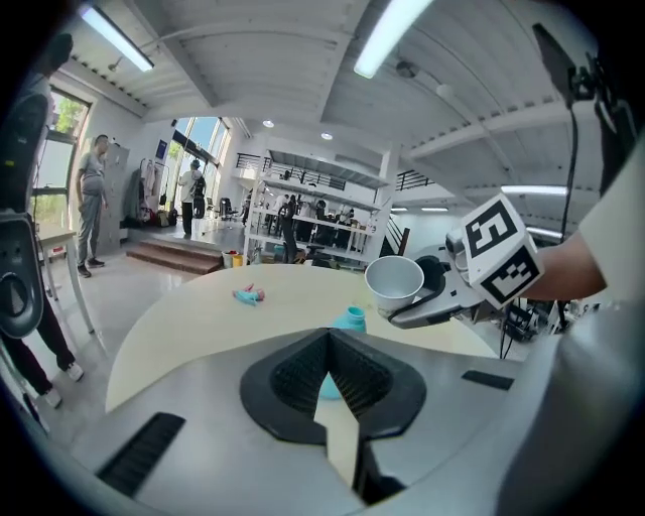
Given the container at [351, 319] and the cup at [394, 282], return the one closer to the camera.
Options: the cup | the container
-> the container
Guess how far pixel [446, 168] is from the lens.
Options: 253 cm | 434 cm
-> 253 cm
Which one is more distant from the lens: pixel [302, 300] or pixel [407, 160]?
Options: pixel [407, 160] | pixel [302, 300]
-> pixel [407, 160]
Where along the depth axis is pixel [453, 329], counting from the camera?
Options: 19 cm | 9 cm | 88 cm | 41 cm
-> 41 cm
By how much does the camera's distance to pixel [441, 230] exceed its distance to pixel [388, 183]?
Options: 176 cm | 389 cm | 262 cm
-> 262 cm
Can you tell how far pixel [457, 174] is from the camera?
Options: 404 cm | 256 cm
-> 256 cm
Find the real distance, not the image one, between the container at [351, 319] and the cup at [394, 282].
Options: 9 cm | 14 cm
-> 9 cm
